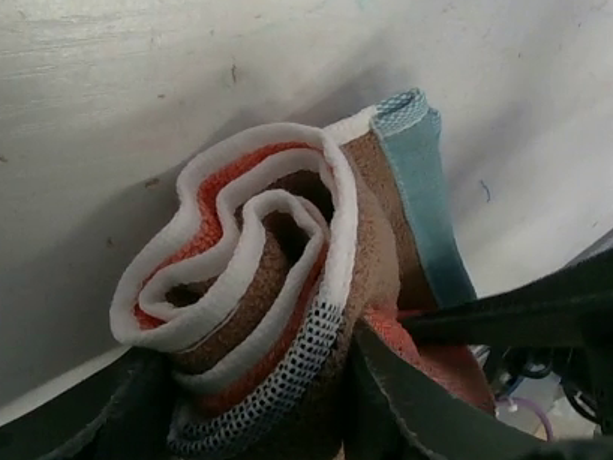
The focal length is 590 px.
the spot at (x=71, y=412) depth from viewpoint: 3.3 inches.
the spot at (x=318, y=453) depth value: 4.7 inches.
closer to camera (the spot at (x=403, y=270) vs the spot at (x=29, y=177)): The spot at (x=29, y=177).
